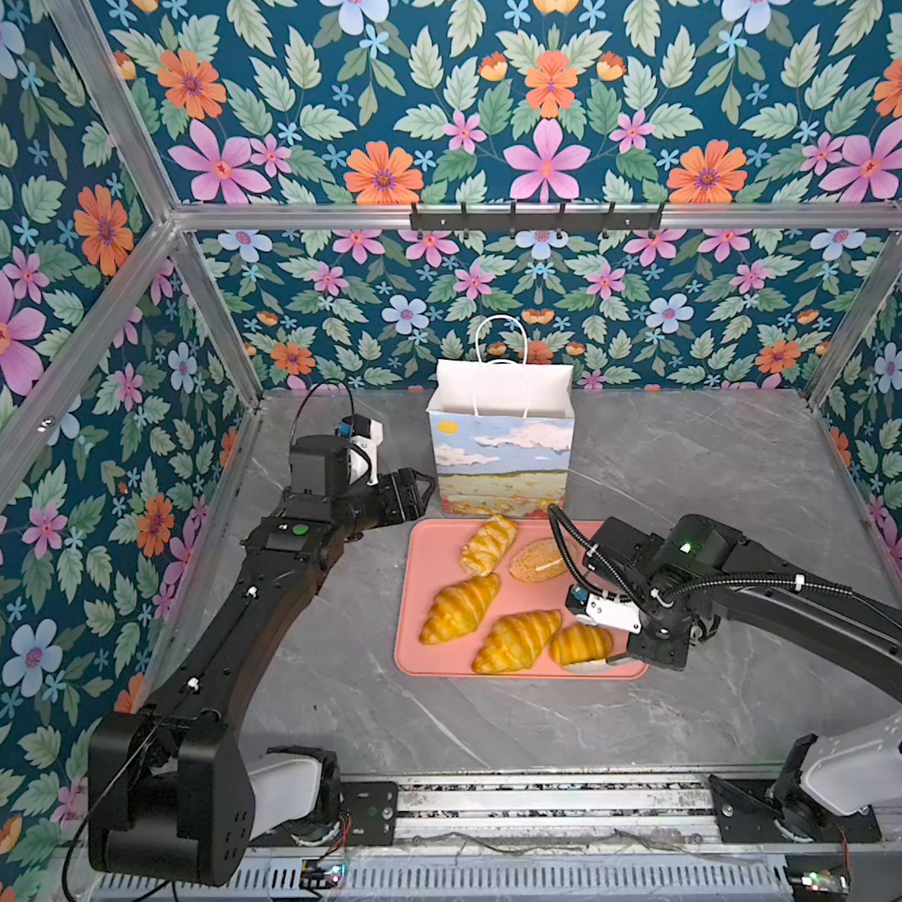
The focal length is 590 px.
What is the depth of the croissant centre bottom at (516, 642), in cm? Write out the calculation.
Endpoints: (513, 612), (520, 671)
Physical span ≈ 8.3 cm
Span in pixels = √((520 − 513)² + (671 − 612)²) = 59 px
Distance from the camera = focal length × physical span ÷ span in pixels = 590 × 8.3 ÷ 59 = 83.0 cm
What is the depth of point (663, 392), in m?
1.267
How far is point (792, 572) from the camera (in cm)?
50.8
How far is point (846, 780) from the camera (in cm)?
58.8
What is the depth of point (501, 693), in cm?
85.7
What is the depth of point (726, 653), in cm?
89.5
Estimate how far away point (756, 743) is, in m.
0.815
